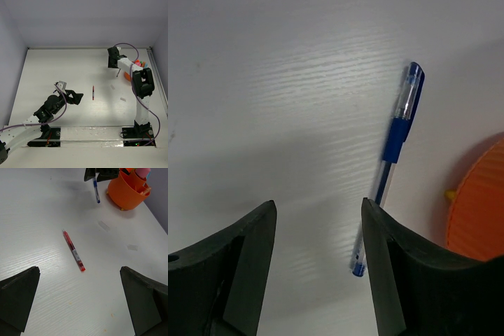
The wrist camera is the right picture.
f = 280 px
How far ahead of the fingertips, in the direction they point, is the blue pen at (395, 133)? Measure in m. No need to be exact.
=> The blue pen at (395, 133) is 0.06 metres ahead.
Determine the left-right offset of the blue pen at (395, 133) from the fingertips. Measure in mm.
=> 51 millimetres to the right, roughly.
